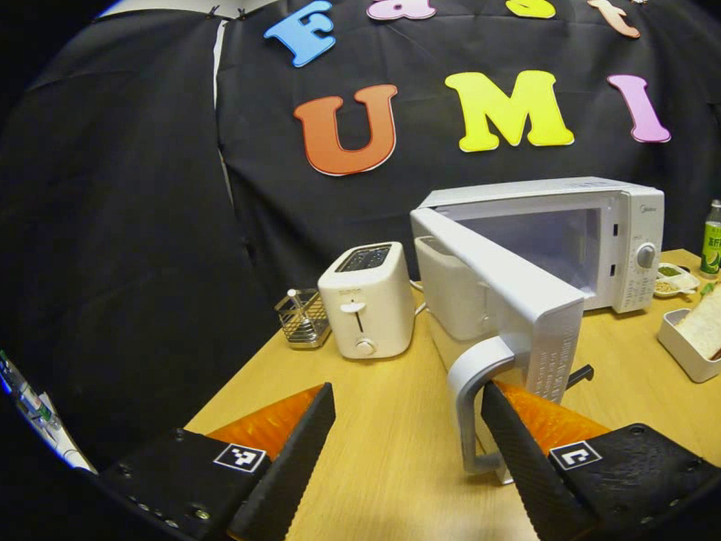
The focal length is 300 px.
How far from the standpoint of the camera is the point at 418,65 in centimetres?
63.6

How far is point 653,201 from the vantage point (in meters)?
0.253

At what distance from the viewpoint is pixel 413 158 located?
2.416 feet

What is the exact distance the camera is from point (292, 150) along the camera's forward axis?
77.8cm

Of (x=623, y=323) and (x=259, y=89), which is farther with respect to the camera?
(x=259, y=89)

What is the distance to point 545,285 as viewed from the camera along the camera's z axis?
0.113 m

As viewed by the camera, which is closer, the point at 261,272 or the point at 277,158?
the point at 277,158

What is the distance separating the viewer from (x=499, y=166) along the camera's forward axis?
0.691m

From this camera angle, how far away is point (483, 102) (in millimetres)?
637

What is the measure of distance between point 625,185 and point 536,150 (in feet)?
1.280

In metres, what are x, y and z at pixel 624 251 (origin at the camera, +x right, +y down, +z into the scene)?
(0.405, -0.032, 0.313)

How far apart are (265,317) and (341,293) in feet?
1.946

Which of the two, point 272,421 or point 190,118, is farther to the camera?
point 190,118

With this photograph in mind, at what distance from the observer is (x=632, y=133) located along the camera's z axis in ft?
1.592

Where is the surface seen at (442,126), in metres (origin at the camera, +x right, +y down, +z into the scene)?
(0.210, -0.454, 0.690)

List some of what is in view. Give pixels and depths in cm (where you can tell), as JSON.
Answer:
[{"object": "door handle", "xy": [465, 403], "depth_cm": 12.6}, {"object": "wooden table", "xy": [380, 478], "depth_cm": 23.9}, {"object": "small wire rack", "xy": [304, 318]}]

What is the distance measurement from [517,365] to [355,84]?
892 millimetres

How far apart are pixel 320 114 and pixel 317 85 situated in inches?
4.60
